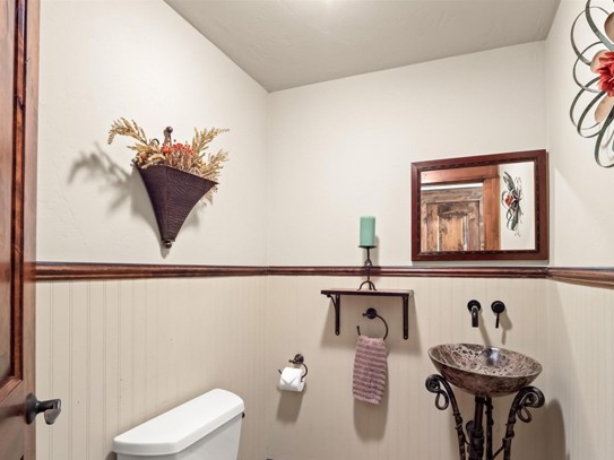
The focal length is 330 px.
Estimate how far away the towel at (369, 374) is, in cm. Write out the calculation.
Opposite edges: (372, 337), (367, 403)
Actual size ≈ 35.0 cm
Apparent size = √((372 − 367)² + (403 − 337)²) = 66 px
Distance from the camera = focal length × actual size ÷ apparent size = 330 × 35.0 ÷ 66 = 175.0 cm
